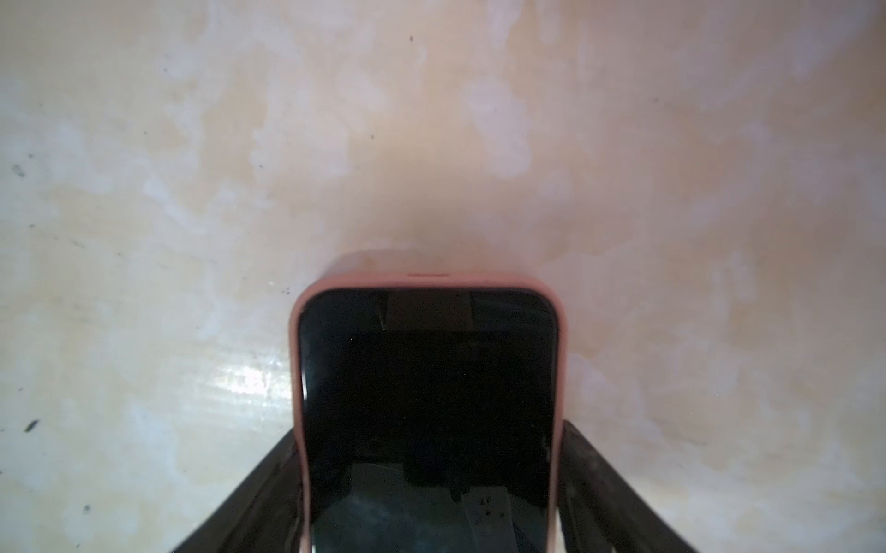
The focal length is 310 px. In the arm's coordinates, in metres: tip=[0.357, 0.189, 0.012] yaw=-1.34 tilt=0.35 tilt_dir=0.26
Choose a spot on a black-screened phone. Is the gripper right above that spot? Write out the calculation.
Black-screened phone: pixel (427, 383)
Going straight down, the gripper lands at: (426, 439)
Gap right in the image ≈ 0.000 m
Gap up in the image ≈ 0.023 m
Image right, in the arm's axes = (cos(yaw), sin(yaw)) = (cos(-1.34), sin(-1.34)) = (0.229, -0.973)
Image up, in the arm's axes = (-sin(yaw), cos(yaw)) = (0.973, 0.229)
Move = gap right × image right + gap up × image up = 0.000 × (0.229, -0.973) + 0.023 × (0.973, 0.229) = (0.022, 0.005) m
Goal = tip + move = (0.357, 0.189) + (0.022, 0.005) = (0.379, 0.194) m
Length of the move = √(0.022² + 0.005²) = 0.023 m
Lined up (within 0.02 m)? 0.023 ≥ 0.02, so no
